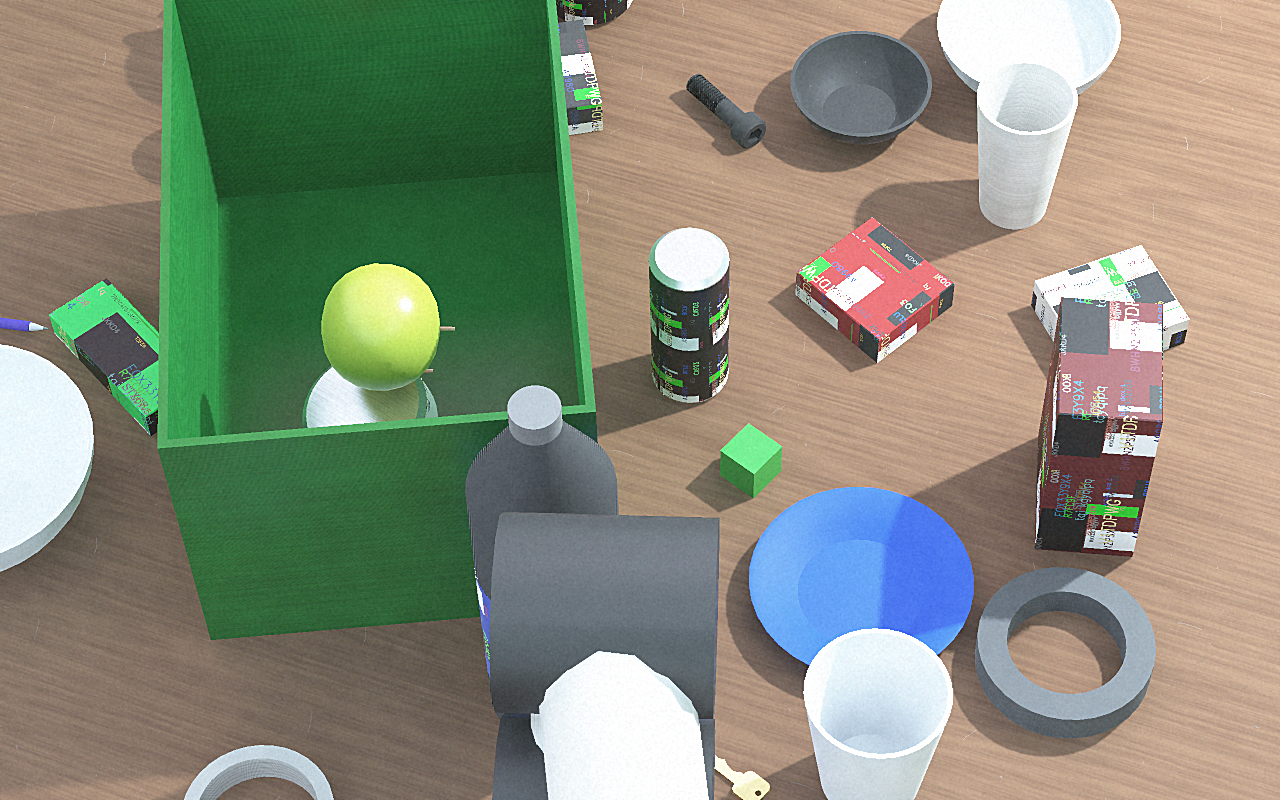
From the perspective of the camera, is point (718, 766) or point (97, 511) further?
point (97, 511)

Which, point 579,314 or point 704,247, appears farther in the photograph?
point 704,247

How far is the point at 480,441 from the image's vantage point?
5.548 feet

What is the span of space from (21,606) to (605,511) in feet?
1.530

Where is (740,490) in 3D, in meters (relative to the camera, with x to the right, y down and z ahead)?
(0.068, 0.061, 1.907)

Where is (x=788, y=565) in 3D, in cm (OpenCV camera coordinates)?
(9.8, 10.9, 186.0)

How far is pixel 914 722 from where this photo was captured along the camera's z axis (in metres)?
1.758

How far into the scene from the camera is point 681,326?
187.5cm

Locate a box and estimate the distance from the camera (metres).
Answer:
(114, 348), 1.957 metres

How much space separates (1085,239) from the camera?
79.81 inches

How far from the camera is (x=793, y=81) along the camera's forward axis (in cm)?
207.4

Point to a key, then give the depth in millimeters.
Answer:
(743, 782), 1774 millimeters

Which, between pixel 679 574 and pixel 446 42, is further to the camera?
pixel 446 42

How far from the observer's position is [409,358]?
5.876 feet

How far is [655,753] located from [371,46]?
686 mm

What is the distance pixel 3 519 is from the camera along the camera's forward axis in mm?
1900

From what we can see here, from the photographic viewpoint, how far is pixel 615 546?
4.838 ft

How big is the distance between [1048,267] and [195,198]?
0.602 meters

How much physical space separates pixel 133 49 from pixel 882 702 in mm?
806
